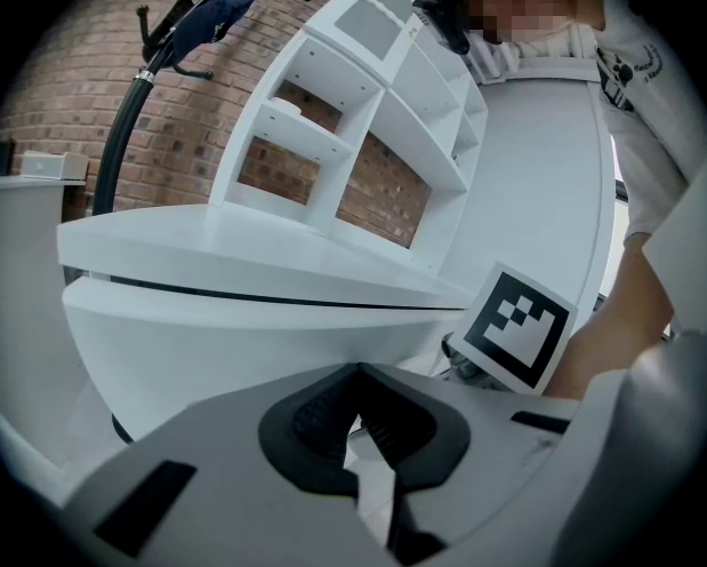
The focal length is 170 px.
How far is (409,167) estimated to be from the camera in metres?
0.901

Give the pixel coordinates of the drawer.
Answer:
[255, 344]

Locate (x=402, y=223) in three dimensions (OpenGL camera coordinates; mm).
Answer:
(319, 390, -1061)

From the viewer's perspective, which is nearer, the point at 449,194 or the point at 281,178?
the point at 281,178

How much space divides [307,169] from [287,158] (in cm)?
9.7

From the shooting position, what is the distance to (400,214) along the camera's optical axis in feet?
3.343

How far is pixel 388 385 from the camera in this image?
0.257 feet

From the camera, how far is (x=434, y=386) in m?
0.073

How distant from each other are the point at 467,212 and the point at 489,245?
0.309m

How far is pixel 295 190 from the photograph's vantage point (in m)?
0.643

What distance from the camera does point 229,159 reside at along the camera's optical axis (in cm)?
26.5

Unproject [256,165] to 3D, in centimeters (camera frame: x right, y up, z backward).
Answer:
(-36.6, 44.1, -52.1)

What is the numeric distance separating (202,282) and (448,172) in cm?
101.9

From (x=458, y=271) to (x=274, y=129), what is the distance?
1308 millimetres

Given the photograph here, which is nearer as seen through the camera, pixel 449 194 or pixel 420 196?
pixel 449 194

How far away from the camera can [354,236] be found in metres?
0.805

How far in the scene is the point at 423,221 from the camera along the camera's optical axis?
102.8 centimetres

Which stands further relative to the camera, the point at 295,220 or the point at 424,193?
the point at 424,193
